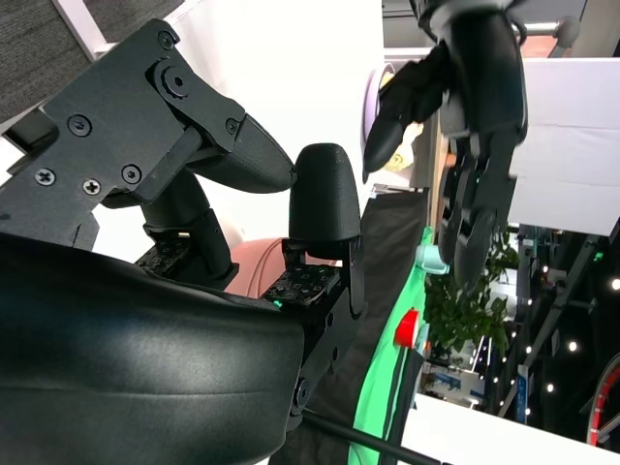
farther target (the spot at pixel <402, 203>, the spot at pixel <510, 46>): the spot at pixel <402, 203>
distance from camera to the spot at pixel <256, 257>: 0.353 metres
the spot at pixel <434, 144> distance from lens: 1.726 metres
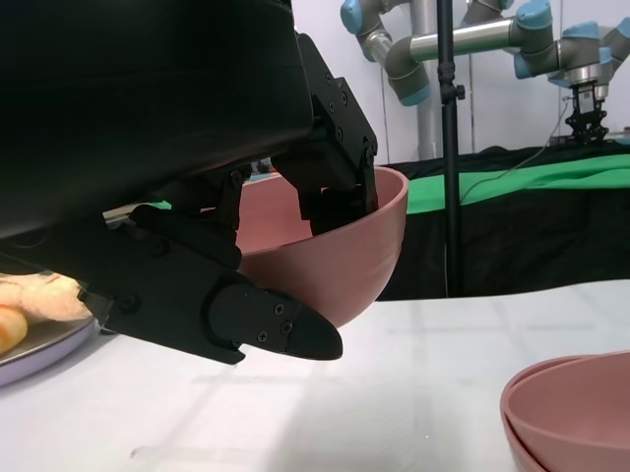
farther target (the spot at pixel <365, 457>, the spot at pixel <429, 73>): the spot at pixel <429, 73>
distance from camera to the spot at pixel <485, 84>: 1.631 metres
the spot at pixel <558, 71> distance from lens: 1.031 metres
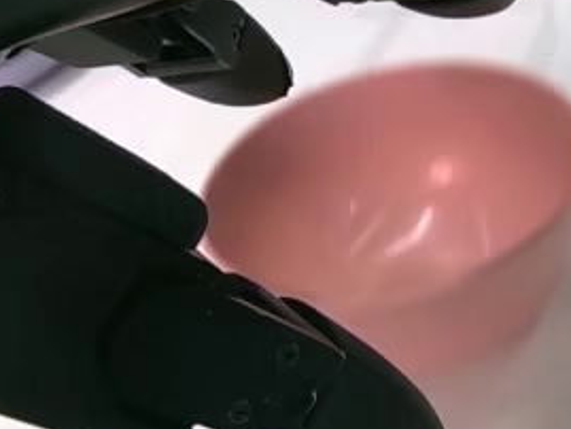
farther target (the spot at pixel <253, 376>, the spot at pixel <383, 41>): the spot at pixel <383, 41>
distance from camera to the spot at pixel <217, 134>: 0.408 metres
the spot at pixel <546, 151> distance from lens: 0.258 metres
